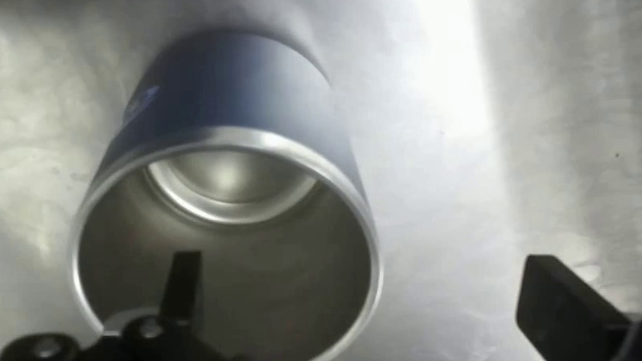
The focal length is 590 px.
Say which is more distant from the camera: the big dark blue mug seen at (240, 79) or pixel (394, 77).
Pixel (394, 77) sits farther back.
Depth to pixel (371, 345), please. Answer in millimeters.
I'd estimate 304 millimeters.
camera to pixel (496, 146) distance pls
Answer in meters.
Looks like 0.253 meters.
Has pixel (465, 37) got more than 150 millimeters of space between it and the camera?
yes
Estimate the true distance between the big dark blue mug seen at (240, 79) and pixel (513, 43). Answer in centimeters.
Roughly 11.4 centimeters in a straight line.
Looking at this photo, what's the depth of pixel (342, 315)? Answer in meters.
0.174 meters or so.
